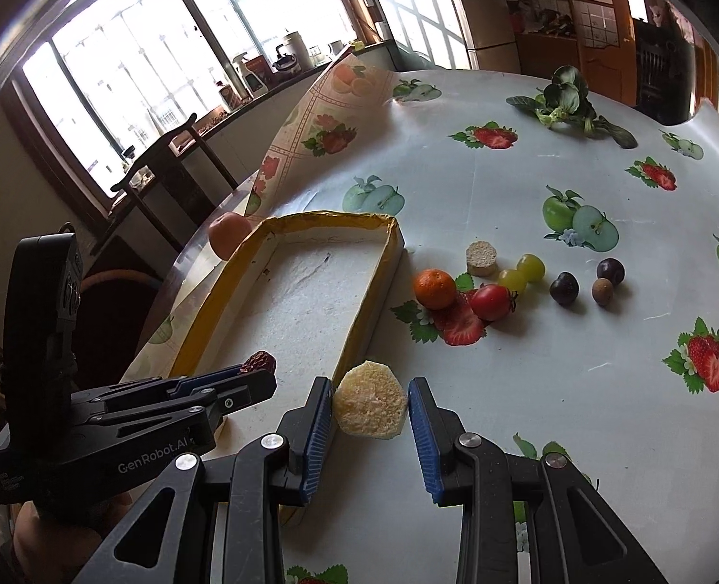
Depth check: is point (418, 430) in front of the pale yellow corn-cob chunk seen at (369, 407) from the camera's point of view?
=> yes
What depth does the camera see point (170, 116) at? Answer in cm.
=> 99.3 cm
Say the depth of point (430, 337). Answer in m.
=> 0.238 m
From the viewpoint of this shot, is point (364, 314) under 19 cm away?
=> no
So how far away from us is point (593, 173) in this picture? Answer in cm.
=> 25.6 cm
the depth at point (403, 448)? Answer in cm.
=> 18.8 cm
